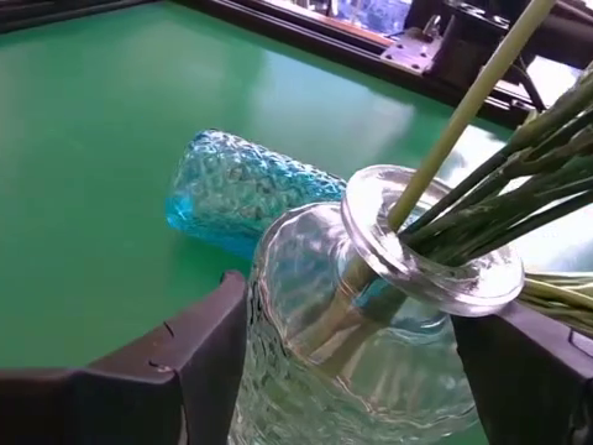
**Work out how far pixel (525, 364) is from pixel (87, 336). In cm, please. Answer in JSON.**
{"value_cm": 15.1}

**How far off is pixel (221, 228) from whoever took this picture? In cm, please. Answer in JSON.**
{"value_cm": 18.4}

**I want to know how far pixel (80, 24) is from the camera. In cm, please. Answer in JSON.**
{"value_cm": 35.9}

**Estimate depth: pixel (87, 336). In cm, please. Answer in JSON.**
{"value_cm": 15.5}

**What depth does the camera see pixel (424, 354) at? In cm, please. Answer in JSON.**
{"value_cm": 9.1}

